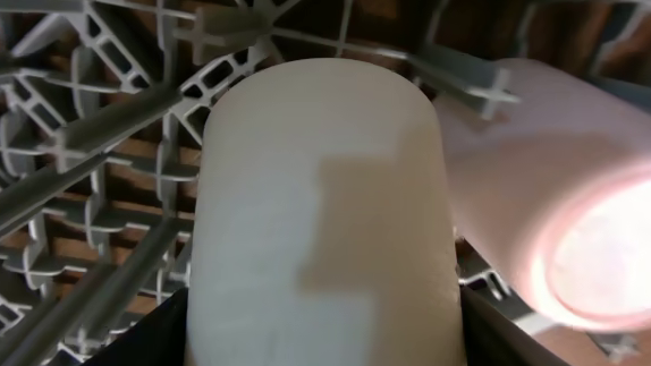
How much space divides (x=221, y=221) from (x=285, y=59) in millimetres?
111

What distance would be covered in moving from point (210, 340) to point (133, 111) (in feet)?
0.337

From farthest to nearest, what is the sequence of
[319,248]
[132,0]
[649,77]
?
[649,77], [132,0], [319,248]

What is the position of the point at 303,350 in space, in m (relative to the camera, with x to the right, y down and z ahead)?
(-0.004, 0.029, 0.064)

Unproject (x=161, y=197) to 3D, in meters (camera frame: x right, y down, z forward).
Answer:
(-0.084, 0.008, 0.187)

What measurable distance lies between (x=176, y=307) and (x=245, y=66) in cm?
11.3

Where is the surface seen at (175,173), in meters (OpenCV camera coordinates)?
(-0.074, -0.004, 0.179)

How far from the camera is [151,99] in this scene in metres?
0.154

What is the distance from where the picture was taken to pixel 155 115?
15.0 centimetres

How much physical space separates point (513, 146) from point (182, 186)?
0.514 ft

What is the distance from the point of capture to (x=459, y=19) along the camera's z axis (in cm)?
16.7

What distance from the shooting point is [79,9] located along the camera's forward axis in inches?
6.03

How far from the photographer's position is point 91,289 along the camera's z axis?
0.197 metres

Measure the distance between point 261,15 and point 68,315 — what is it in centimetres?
17.5

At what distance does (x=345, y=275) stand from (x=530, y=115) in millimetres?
86

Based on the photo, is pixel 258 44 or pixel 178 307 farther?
pixel 258 44

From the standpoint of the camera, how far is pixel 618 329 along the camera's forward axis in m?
0.107

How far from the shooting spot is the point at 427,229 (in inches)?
3.07

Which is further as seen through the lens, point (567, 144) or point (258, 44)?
point (258, 44)

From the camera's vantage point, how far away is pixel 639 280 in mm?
99

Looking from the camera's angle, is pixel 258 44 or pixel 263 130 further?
pixel 258 44

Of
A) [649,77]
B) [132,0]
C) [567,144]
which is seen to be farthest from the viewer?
[649,77]

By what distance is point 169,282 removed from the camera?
215mm
